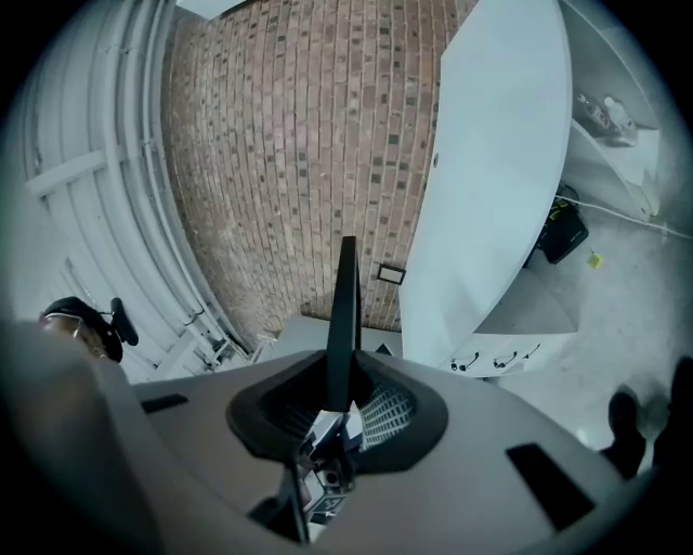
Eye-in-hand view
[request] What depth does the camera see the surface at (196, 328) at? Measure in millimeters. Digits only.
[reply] 1288
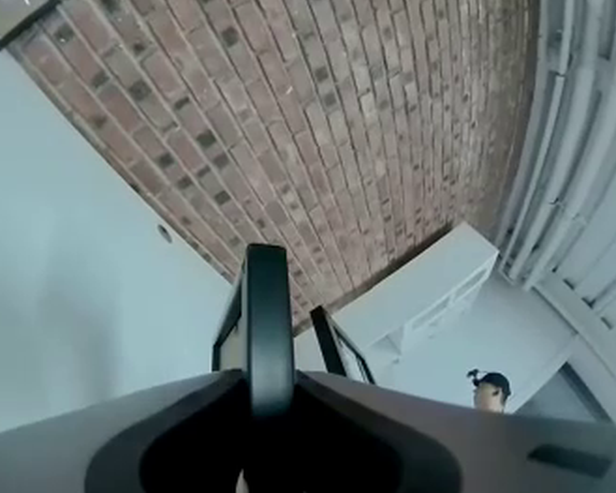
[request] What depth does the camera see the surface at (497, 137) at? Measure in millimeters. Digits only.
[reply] 1199
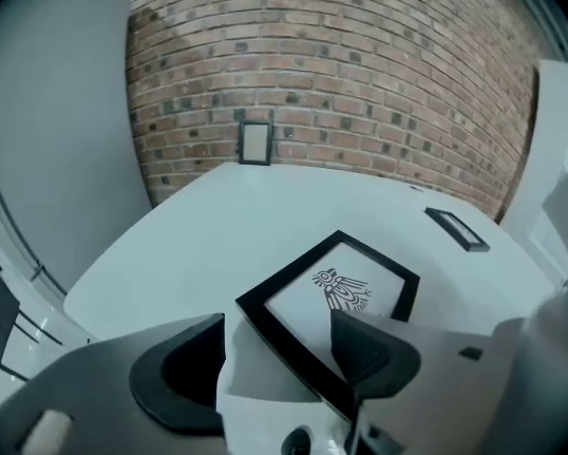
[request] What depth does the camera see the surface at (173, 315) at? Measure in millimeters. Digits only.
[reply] 105
